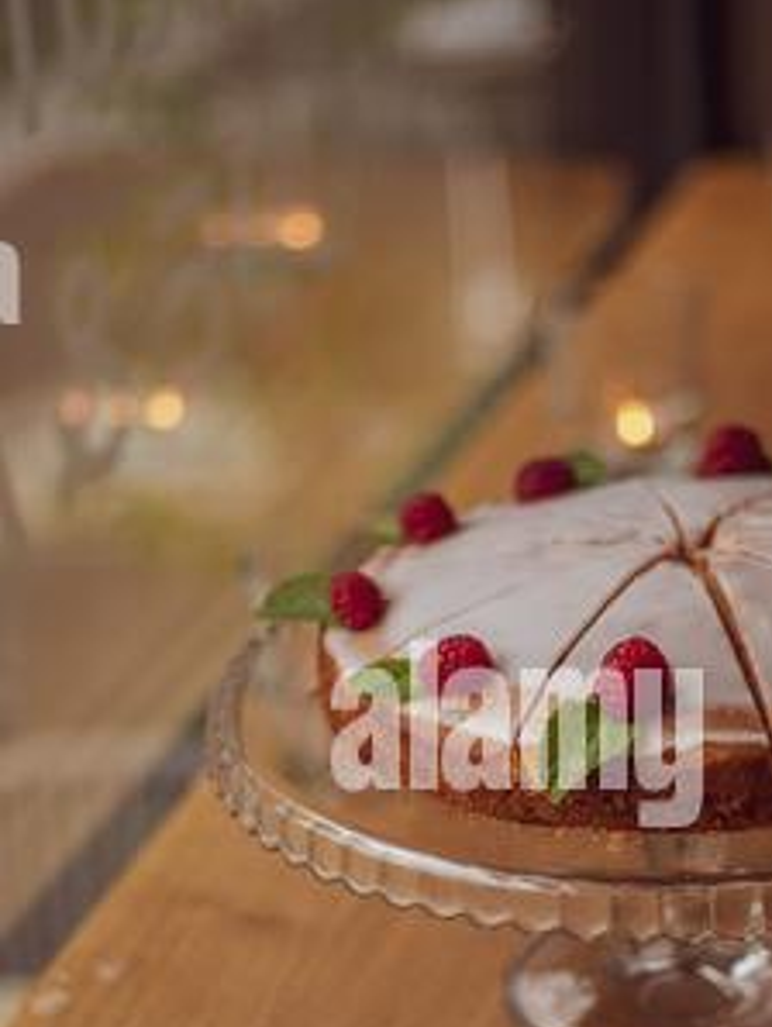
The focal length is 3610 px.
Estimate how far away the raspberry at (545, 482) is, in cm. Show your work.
Endpoints: (513, 485), (576, 471)
Real size ≈ 2.4 cm
Apparent size = √((576 − 513)² + (485 − 471)²) = 65 px
Depth = focal length × real size ÷ apparent size = 3610 × 2.4 ÷ 65 = 133.3 cm
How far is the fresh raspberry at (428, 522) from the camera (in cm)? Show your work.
Endpoints: (398, 519), (457, 519)
Real size ≈ 2.1 cm
Apparent size = 457 − 398 = 59 px
Depth = focal length × real size ÷ apparent size = 3610 × 2.1 ÷ 59 = 128.5 cm
